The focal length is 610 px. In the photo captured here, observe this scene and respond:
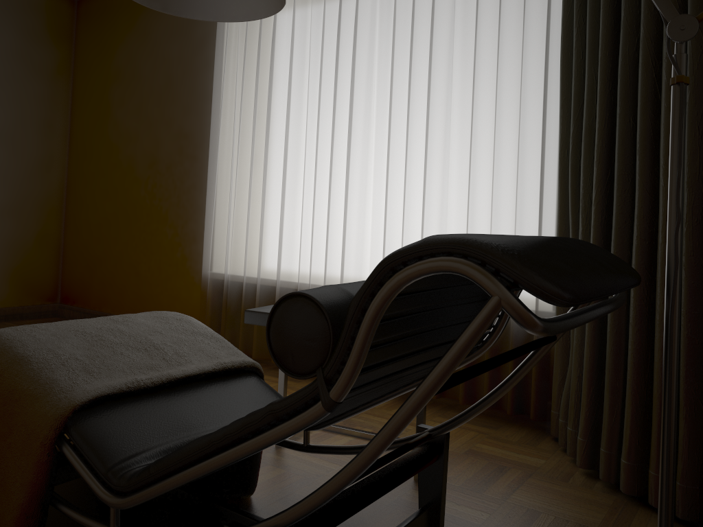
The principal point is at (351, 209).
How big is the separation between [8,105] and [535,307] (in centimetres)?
388

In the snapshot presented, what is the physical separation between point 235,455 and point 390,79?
2.29 metres

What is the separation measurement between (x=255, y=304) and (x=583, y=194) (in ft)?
6.25

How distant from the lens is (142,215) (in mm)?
4158

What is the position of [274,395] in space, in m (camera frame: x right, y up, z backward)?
(-0.20, -0.49, -1.60)

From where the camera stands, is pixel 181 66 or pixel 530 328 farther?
pixel 181 66

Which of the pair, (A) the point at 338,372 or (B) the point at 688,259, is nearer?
(A) the point at 338,372

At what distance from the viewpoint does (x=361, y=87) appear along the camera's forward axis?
3.07m

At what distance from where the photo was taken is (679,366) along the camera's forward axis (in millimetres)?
1768

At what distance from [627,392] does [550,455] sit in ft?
1.58

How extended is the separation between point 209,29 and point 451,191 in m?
2.04

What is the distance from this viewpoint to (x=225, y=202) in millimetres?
3603

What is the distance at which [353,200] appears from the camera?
10.0 feet

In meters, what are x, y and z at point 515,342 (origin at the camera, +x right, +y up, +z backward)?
(0.68, -0.56, -2.54)

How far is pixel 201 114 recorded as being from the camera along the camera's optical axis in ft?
12.7

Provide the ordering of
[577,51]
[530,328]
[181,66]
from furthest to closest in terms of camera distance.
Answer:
[181,66], [577,51], [530,328]

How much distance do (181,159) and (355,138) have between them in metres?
1.44

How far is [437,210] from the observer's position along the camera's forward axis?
9.16 feet

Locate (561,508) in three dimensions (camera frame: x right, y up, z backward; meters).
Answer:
(0.62, -0.88, -1.78)

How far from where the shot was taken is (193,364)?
1.56 meters

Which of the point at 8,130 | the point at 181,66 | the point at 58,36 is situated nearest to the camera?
the point at 181,66

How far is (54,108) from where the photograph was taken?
4629 millimetres

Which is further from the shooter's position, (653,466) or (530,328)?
(653,466)
